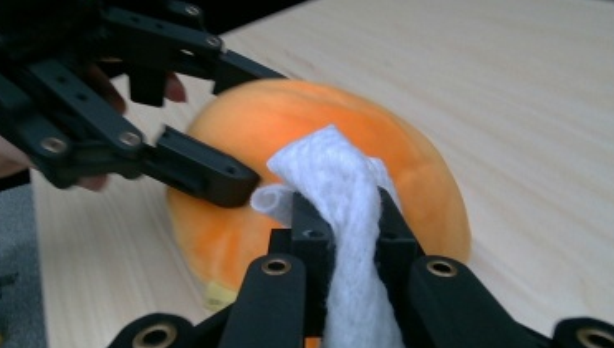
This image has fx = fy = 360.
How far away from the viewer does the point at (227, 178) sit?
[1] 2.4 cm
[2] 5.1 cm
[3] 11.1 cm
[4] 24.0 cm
3
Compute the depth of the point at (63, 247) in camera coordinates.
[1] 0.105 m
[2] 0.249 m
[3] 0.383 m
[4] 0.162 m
2
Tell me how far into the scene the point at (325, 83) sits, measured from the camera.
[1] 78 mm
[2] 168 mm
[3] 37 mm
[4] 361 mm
4
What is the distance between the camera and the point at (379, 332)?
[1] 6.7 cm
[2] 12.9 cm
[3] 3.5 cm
1
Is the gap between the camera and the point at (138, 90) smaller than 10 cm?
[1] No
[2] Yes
1
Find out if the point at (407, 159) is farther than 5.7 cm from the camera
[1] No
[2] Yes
2
